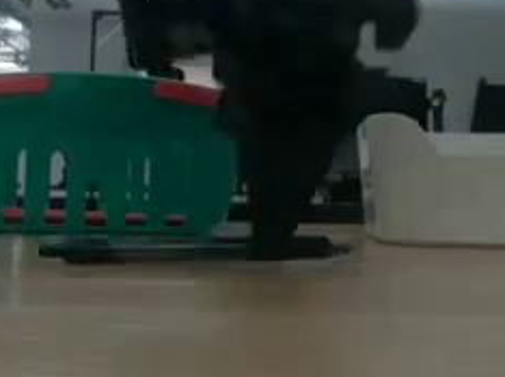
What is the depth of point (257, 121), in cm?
30.2
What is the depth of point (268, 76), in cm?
29.2
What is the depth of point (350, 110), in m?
0.30
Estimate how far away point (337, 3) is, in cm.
24.5
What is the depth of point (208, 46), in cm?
35.0
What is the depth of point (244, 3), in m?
0.25
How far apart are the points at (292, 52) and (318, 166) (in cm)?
5.1
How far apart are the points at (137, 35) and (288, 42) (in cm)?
6.6
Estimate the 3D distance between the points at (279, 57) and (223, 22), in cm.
4.3
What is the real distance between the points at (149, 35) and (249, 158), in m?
0.07
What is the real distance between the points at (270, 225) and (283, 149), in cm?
3.3
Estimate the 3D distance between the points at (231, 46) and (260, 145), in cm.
5.7
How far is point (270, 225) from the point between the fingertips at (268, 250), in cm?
1.4
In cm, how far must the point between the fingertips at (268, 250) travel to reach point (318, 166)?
4.3
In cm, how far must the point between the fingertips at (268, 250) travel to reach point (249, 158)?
4.5
